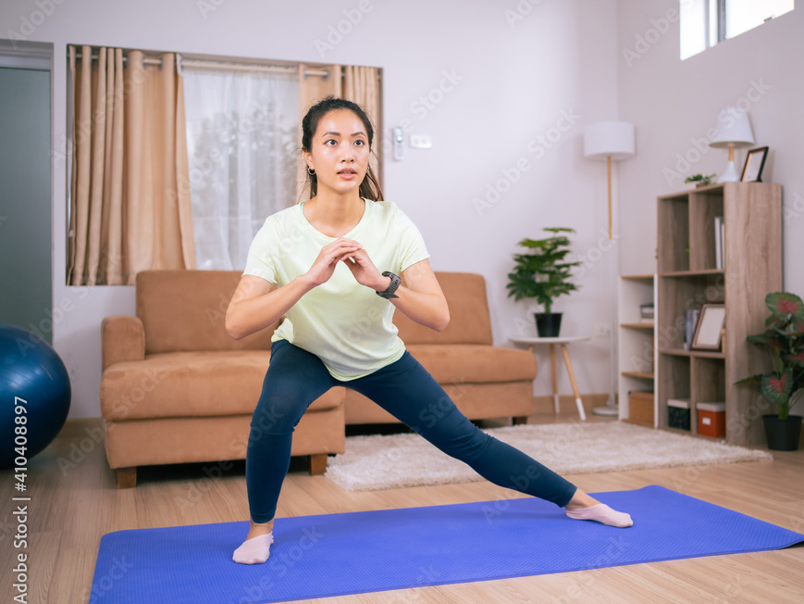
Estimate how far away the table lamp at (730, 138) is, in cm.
372.9
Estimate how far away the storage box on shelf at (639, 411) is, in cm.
425.8
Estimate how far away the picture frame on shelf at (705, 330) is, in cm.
382.6
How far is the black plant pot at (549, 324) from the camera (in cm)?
447.3
